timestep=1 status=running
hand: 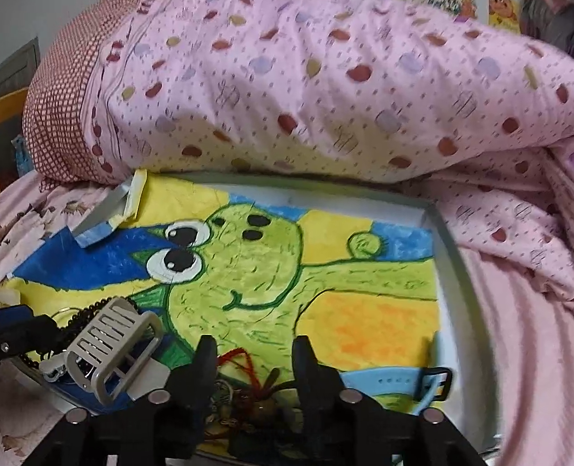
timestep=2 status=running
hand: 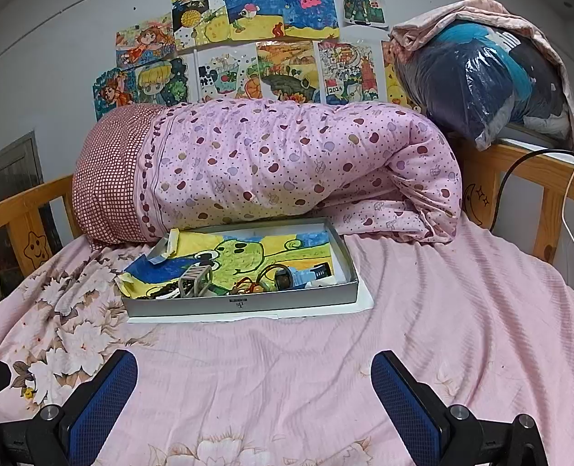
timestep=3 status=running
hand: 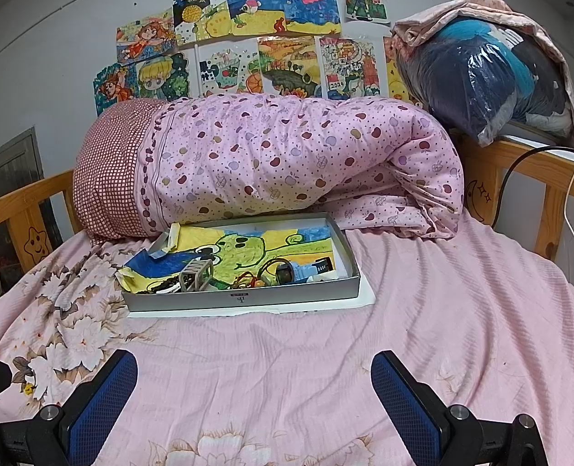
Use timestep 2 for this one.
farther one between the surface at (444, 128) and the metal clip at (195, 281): The surface at (444, 128)
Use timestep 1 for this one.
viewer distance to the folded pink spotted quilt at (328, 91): 198 millimeters
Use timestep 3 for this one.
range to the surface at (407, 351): 259 millimeters
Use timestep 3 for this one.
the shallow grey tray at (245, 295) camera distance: 359 millimeters
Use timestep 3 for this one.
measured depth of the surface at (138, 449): 163 millimeters
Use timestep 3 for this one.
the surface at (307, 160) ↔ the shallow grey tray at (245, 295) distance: 270 millimeters
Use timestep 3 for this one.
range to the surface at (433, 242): 482 millimeters
